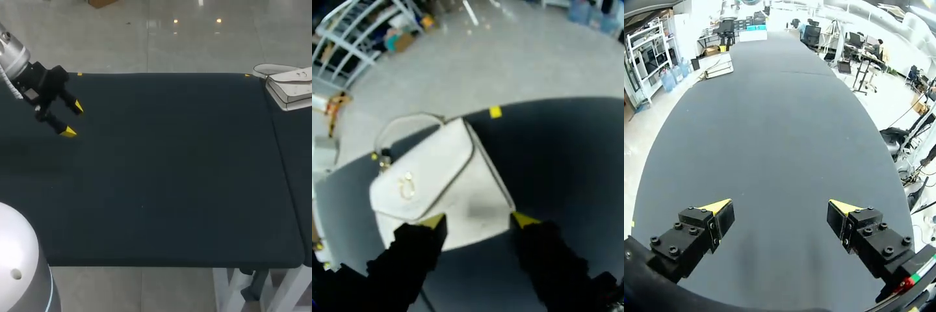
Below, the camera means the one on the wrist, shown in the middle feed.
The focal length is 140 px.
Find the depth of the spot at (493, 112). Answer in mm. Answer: 191
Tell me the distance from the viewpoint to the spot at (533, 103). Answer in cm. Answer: 17.5
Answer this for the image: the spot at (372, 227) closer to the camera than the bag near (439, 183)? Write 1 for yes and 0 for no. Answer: 0
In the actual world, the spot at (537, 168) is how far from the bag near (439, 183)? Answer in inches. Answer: 4.9
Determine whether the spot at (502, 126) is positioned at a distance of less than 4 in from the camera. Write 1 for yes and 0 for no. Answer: 0
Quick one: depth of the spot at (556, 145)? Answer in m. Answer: 0.160
